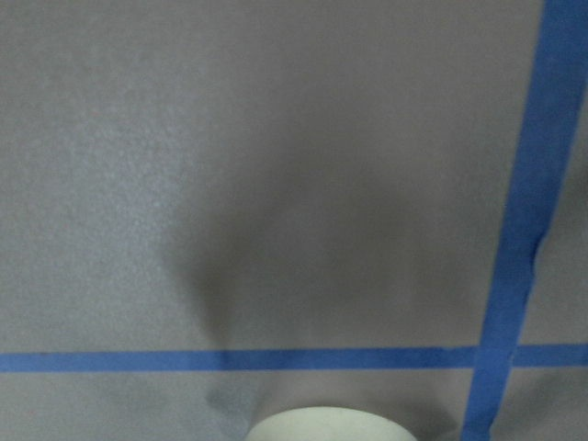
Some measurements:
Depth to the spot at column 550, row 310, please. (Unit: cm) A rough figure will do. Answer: 12 cm
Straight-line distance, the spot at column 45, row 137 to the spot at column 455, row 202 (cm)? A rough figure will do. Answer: 10 cm
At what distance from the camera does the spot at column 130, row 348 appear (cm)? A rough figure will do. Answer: 15 cm
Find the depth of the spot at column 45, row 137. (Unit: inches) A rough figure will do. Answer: 4 in
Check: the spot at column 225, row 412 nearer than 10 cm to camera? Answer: no
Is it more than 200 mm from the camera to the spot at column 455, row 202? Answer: no
